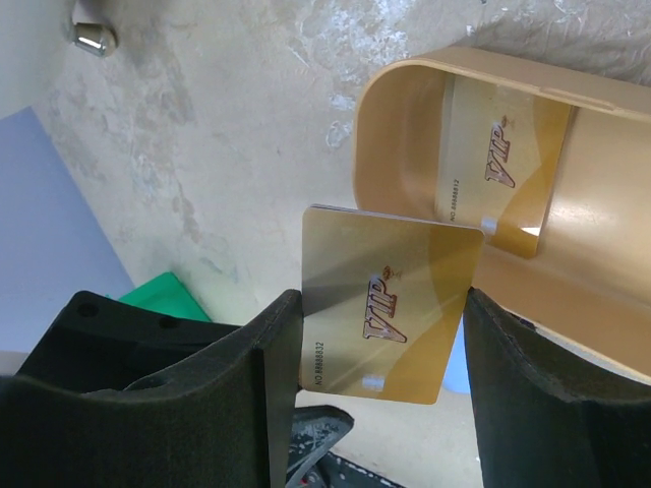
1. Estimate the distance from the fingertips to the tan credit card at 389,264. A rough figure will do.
0.02 meters.
